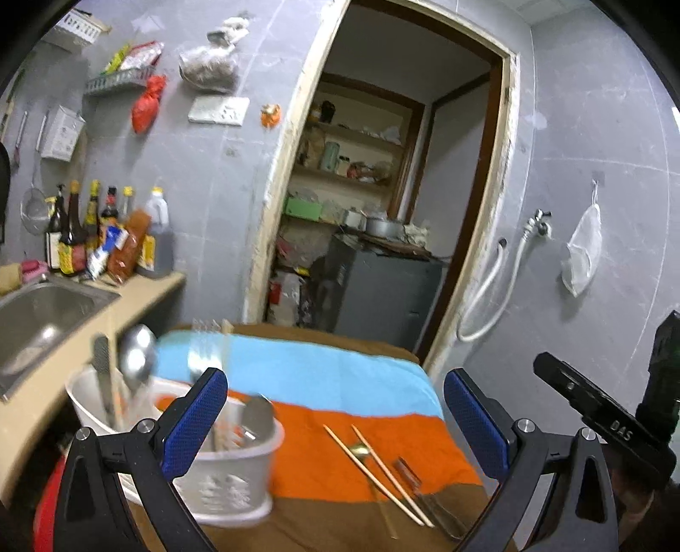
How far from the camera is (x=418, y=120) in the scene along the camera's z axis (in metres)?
1.690

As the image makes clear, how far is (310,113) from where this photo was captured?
1655 mm

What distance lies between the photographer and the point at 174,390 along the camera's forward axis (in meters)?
0.189

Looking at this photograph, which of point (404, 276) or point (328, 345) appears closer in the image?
point (328, 345)

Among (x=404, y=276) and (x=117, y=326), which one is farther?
(x=404, y=276)

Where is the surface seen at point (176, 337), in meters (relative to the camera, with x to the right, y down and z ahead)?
(-0.296, 0.077, 0.416)

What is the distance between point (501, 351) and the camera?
0.781 metres

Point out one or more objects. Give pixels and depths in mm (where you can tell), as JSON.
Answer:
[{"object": "open doorway", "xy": [383, 212]}, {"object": "ladle", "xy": [138, 357], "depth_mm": 185}, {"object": "white utensil holder", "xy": [221, 471], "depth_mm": 140}, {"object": "fork", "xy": [204, 353], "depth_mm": 394}, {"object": "dark-handled utensil", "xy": [410, 471], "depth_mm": 284}, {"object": "steel sink", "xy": [38, 314]}]

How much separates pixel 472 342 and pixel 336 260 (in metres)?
0.805

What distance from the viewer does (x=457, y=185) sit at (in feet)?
4.106

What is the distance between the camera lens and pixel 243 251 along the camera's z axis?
726 millimetres

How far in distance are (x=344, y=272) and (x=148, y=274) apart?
33.81 inches

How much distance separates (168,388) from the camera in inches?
7.40

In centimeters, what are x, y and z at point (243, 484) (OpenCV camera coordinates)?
(-7.1, 14.4, 15.2)

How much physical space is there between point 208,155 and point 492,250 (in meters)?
0.986

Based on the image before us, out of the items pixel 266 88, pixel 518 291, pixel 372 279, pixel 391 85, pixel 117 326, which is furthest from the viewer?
pixel 391 85

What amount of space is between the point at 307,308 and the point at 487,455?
70.70 inches

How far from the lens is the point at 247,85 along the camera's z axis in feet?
1.769
